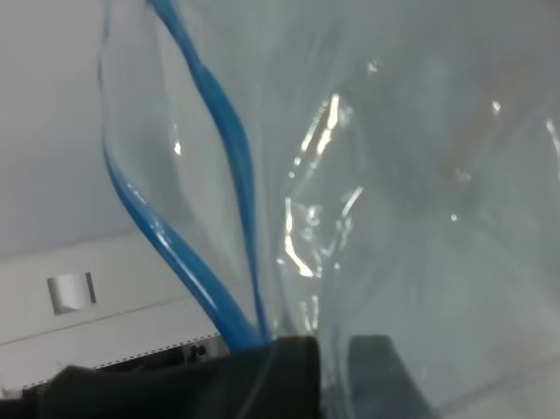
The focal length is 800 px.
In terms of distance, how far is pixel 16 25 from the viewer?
72.7 centimetres

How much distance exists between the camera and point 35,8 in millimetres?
717

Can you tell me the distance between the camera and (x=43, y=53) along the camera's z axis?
29.75 inches

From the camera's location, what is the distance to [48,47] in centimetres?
75.2
